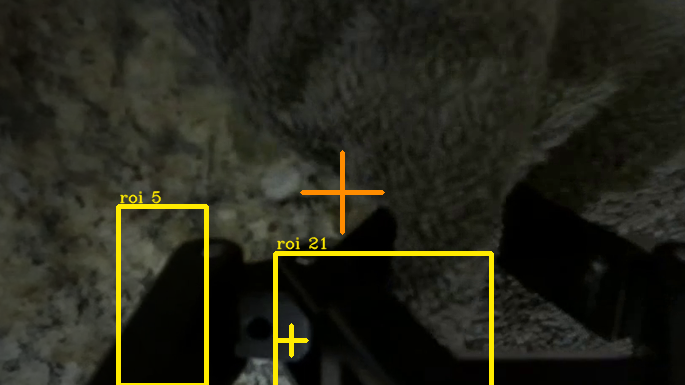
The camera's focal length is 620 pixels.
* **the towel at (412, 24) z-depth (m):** 0.130
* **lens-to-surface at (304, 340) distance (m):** 0.121
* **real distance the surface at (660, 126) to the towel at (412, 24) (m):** 0.070
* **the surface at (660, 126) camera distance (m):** 0.152
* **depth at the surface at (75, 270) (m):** 0.165
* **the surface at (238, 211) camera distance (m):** 0.162
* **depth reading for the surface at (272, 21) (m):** 0.134
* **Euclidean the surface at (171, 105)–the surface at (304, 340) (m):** 0.068
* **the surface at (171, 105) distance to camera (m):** 0.152
